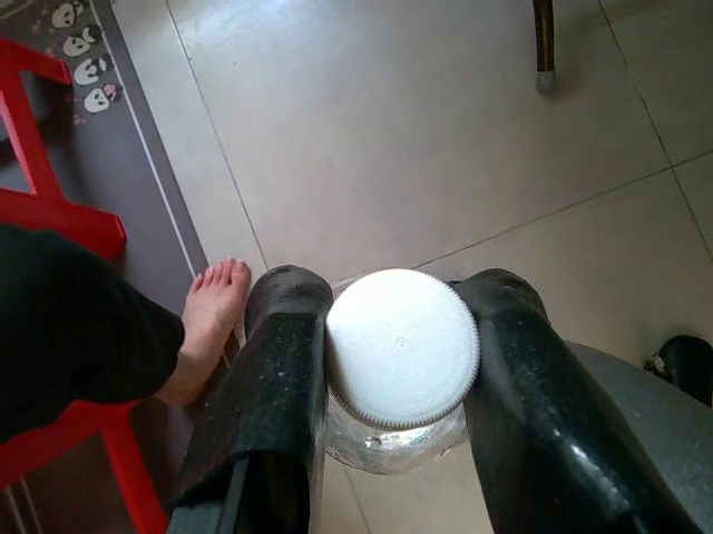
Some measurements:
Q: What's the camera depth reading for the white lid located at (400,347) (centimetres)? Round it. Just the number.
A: 8
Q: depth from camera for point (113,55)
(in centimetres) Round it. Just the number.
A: 74
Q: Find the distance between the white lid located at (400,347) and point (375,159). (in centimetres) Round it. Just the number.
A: 61
